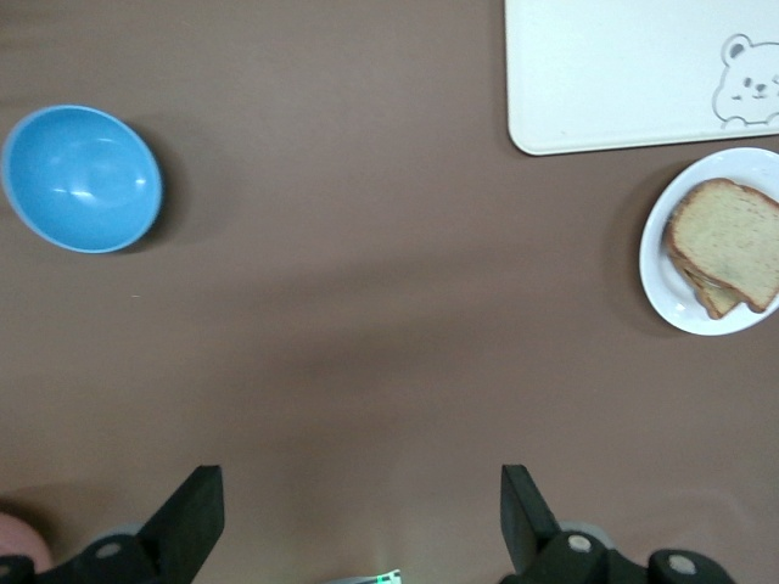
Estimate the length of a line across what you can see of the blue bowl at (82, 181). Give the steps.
Actual span: about 13.4 cm
Edges: (31, 228), (130, 129)
Apparent span = sqrt((130 - 31)^2 + (228 - 129)^2) = 140 px
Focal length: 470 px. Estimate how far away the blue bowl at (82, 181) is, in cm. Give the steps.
Depth = focal length * actual span / apparent span = 470 * 13.4 / 140 = 45.0 cm
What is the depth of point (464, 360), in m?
0.58
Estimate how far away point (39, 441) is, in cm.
55.1
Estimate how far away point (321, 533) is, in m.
0.63
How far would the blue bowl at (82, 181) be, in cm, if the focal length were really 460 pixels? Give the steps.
Depth = focal length * actual span / apparent span = 460 * 13.4 / 140 = 44.0 cm
